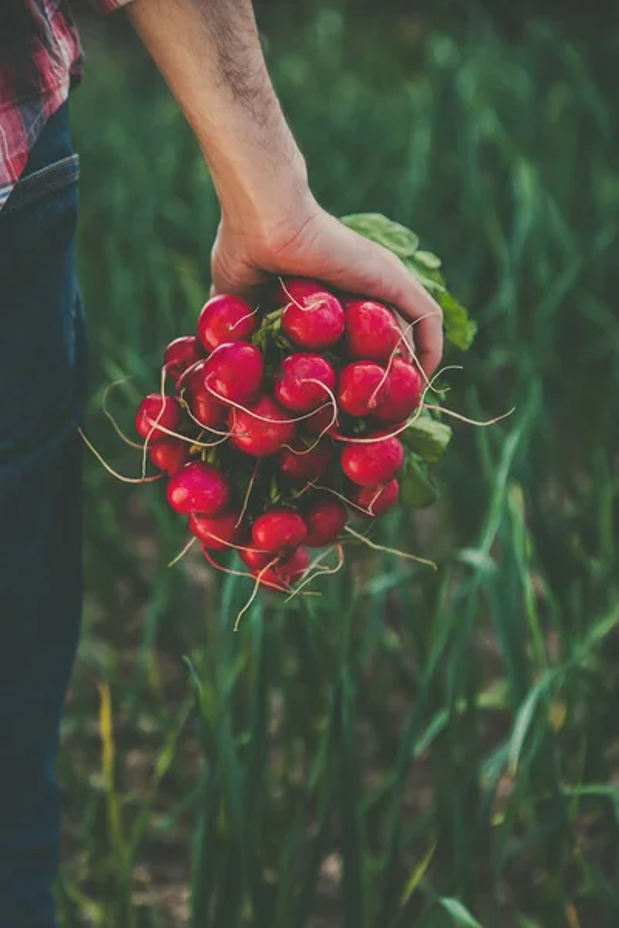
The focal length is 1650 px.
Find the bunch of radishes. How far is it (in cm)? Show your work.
Location: (282, 424)
Edge pixels: (211, 560), (353, 297)
Apparent size = √((353 - 211)² + (560 - 297)²) = 299 px
Actual size ≈ 18.3 cm
Distance from the camera = focal length · actual size / apparent size = 1650 · 18.3 / 299 = 101.0 cm
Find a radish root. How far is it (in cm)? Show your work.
Location: (390, 549)
Edge pixels: (344, 529), (437, 568)
Apparent size = √((437 - 344)² + (568 - 529)²) = 101 px
Actual size ≈ 6.8 cm
Distance from the camera = focal length · actual size / apparent size = 1650 · 6.8 / 101 = 111.1 cm
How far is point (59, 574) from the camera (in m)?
1.198
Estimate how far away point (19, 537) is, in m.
1.124
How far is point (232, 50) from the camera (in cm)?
99.0
